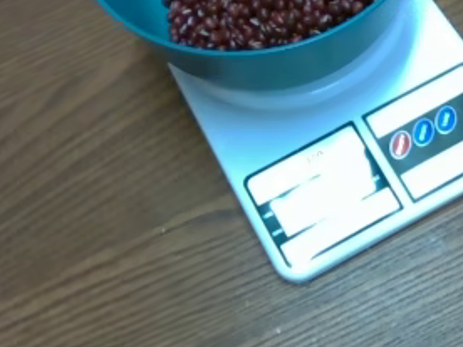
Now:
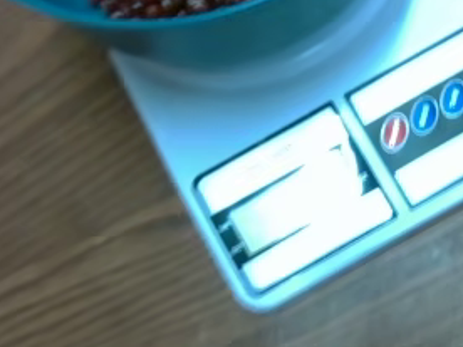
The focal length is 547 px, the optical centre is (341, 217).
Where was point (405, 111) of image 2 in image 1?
[408, 129]
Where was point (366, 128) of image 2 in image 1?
[378, 141]
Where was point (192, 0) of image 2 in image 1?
[252, 42]
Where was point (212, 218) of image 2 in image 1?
[257, 209]
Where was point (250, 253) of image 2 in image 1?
[288, 236]
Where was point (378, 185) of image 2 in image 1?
[388, 184]
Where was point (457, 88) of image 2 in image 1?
[448, 112]
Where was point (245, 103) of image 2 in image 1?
[285, 121]
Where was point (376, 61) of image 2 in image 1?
[386, 91]
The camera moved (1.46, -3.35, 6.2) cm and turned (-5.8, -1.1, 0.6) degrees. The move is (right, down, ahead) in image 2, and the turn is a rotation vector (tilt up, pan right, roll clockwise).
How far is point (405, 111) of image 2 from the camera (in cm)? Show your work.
In image 1: (408, 129)
Lens distortion: small
With the camera's turn undone = (408, 129) rotated by (5.8, 1.1, -0.6) degrees = (419, 70)
Parallax in y = 70 - 111 = -41 px
Pixels from centre = 70 - 217 = -147 px
Depth = (focal length * move down - pixels from centre * move ahead) / parallax = (547 * (-3.35) - (-147) * 6.2) / (-41) = (-1832.45 - (-911.4)) / (-41) = -921.05 / (-41) = 22.5 cm
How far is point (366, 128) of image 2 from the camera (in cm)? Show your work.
In image 1: (378, 141)
Lens distortion: small
With the camera's turn undone = (378, 141) rotated by (5.8, 1.1, -0.6) degrees = (388, 83)
Parallax in y = 83 - 128 = -45 px
Pixels from centre = 83 - 217 = -134 px
Depth = (focal length * move down - pixels from centre * move ahead) / parallax = (547 * (-3.35) - (-134) * 6.2) / (-45) = (-1832.45 - (-830.8)) / (-45) = -1001.65 / (-45) = 22.3 cm
